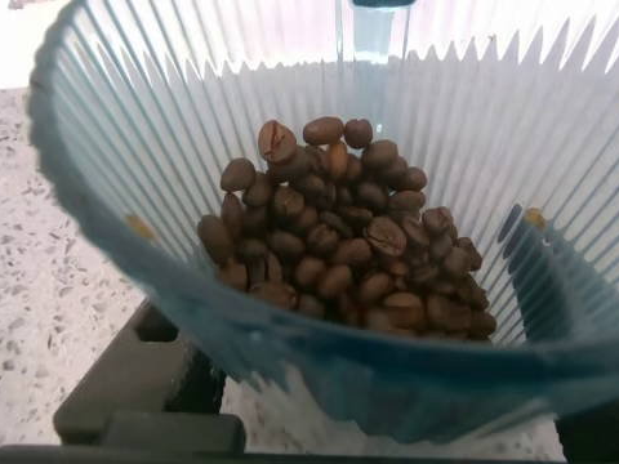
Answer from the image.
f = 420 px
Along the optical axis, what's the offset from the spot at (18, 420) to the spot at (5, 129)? Around 5.9 cm, I think.
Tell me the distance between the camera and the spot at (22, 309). Looks like 16.1 cm.
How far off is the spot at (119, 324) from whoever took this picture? Close to 15.9 cm.
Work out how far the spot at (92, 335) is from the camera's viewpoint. About 15.6 cm from the camera.
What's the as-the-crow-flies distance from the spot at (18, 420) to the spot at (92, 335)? roughly 3.2 cm
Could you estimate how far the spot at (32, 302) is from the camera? Around 16.2 cm.
